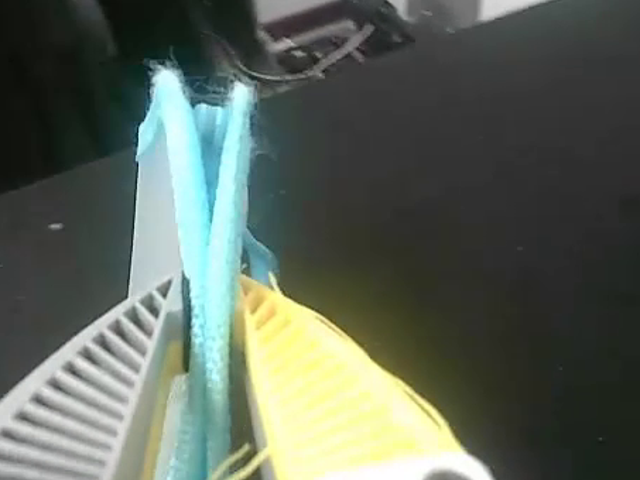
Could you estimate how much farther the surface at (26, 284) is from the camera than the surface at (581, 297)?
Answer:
5.7 centimetres
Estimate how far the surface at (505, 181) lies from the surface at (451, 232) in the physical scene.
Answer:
5.4 centimetres
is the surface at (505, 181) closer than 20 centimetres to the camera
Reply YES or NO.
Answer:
NO
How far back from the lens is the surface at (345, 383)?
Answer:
9.7 centimetres
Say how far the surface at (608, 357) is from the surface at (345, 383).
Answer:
25.9 centimetres
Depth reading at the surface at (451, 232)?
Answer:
38.5 centimetres
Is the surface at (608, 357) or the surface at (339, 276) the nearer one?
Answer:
The surface at (608, 357)
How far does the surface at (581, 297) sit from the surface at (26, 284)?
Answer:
32.4 centimetres
